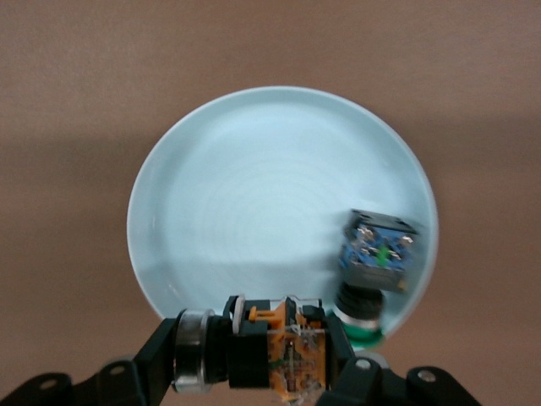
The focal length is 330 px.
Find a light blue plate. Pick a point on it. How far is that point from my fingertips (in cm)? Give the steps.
Where the fingertips would meet: pixel (252, 330), depth ≈ 16.4 cm
Light blue plate: pixel (245, 194), depth ≈ 20.4 cm
Forward = object depth − fingertip depth = 20.4 − 16.4 = 4.0 cm
Right of the fingertips ≈ -0.7 cm
Down from the fingertips ≈ -7.0 cm
Straight-line distance = √(forward² + right² + down²) = √(4.0² + (-0.7)² + (-7.0)²) = 8.1 cm
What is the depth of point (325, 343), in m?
0.132
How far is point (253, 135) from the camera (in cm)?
19.2
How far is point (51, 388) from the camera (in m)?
0.099
